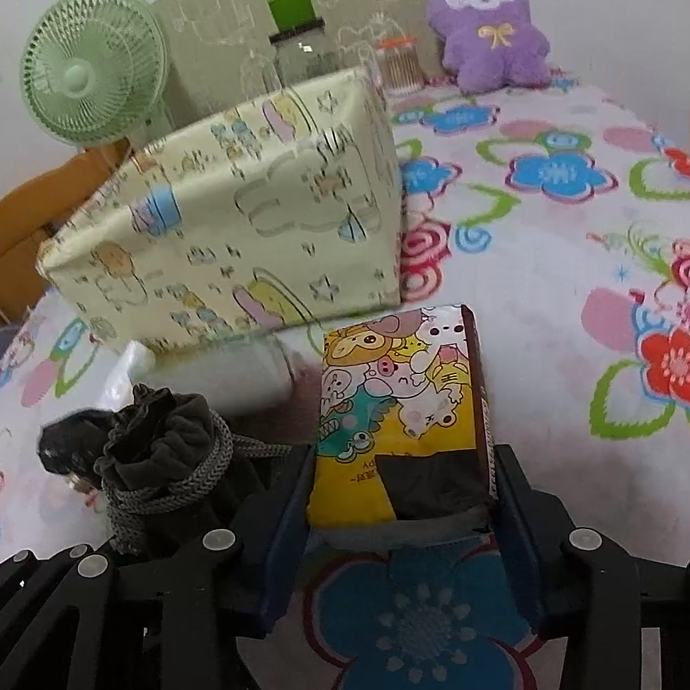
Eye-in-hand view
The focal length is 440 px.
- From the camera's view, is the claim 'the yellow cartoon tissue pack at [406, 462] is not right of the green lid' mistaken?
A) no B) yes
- B
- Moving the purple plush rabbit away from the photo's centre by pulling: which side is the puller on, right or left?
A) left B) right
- B
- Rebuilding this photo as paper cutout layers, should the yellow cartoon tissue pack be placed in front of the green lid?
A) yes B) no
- A
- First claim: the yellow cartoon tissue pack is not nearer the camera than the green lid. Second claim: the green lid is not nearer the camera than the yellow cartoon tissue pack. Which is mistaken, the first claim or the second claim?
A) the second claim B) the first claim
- B
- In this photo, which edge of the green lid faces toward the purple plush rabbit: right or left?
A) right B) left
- A
